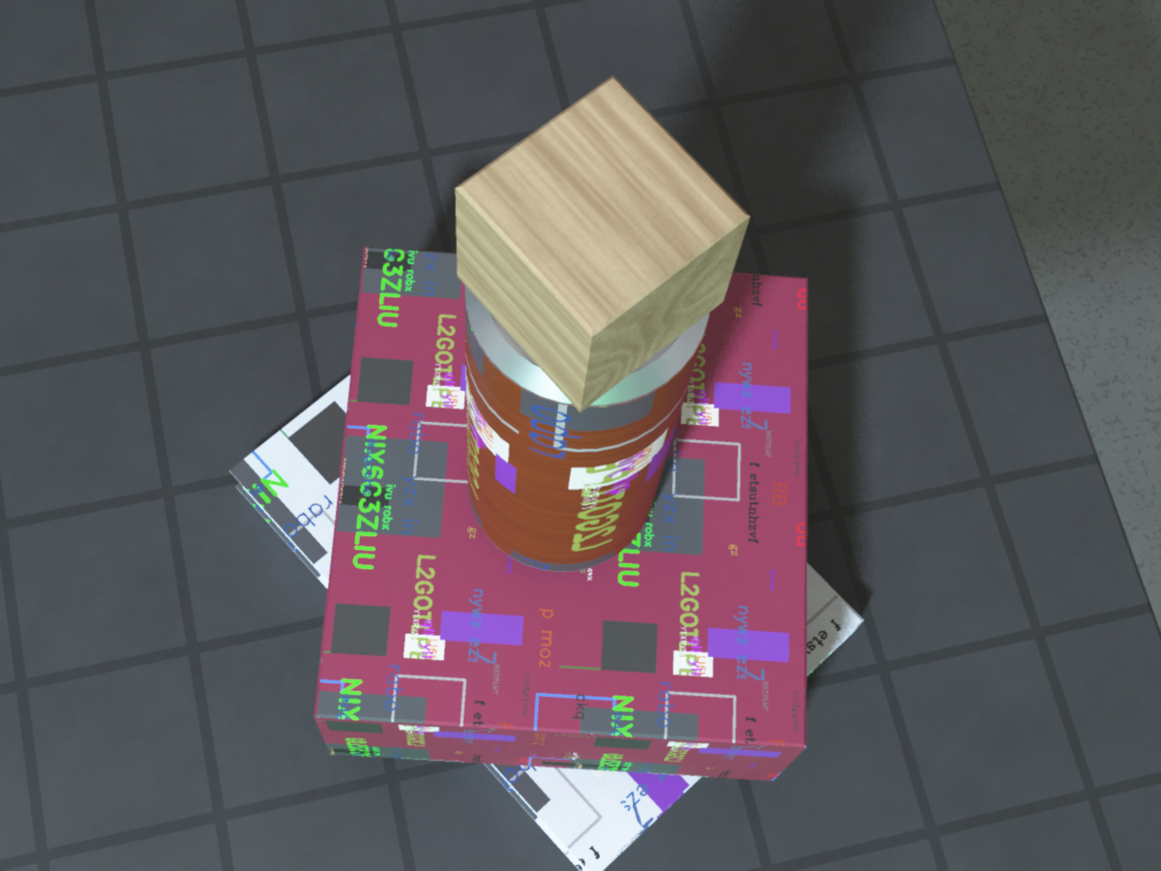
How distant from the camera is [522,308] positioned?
1.108 ft

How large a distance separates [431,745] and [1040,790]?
7.73 inches

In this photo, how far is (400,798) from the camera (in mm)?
528

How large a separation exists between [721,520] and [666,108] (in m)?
0.196

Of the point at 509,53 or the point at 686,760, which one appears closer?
the point at 686,760

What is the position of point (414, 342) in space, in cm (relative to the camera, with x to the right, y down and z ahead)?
(-4.9, -2.7, 50.1)

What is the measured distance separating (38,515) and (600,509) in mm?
221

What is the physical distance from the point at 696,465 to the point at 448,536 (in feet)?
0.244

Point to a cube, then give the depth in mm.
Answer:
[597,241], 321 mm

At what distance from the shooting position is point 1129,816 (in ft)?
1.767

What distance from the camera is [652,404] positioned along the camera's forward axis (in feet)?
1.207

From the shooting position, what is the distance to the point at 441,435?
49.1 centimetres

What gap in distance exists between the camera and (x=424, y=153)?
60.8 centimetres

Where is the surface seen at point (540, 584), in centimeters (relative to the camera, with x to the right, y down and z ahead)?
(-1.1, 4.2, 47.7)

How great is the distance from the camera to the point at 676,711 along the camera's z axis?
467 mm

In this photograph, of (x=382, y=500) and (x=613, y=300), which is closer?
(x=613, y=300)

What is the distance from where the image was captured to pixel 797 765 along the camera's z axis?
0.538 meters

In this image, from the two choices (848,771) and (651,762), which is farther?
(848,771)
